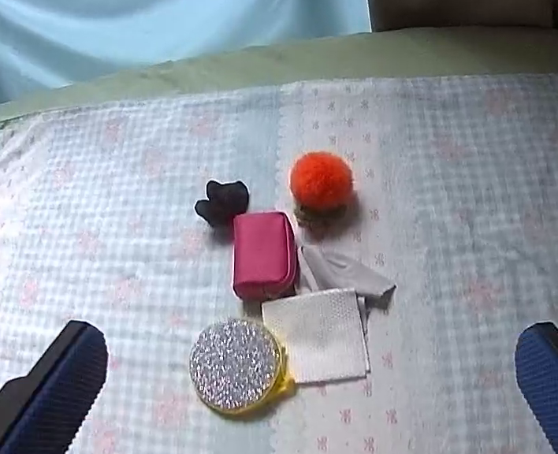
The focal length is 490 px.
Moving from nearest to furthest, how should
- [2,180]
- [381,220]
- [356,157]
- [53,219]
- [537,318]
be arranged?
[537,318]
[381,220]
[356,157]
[53,219]
[2,180]

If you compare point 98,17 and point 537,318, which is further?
point 98,17

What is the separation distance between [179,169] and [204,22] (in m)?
0.458

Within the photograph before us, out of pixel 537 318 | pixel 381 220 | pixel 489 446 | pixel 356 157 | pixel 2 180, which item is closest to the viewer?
pixel 489 446

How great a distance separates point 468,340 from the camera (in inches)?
17.88

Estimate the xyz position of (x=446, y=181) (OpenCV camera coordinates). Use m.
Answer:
(0.199, -0.052, 0.552)

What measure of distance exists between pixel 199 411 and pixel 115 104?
516mm

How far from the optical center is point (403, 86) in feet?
2.111

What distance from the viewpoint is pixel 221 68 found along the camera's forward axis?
751mm

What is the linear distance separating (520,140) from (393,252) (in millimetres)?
230

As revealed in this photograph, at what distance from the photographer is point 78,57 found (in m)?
1.012

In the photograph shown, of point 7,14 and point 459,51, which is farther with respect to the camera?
point 7,14

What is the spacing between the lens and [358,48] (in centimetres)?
71.0

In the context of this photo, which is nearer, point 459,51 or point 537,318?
point 537,318

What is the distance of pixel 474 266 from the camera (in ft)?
1.613

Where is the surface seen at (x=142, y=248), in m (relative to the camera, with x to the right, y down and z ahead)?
(-0.173, 0.029, 0.598)

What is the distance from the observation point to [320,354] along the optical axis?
0.480 m

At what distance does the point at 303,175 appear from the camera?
53.5 centimetres

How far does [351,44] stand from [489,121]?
10.26 inches

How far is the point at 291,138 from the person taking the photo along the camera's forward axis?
637 mm

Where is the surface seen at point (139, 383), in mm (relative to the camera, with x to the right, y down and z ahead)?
(-156, 176, 508)

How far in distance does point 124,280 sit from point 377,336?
31.1cm

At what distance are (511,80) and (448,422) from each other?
0.473m
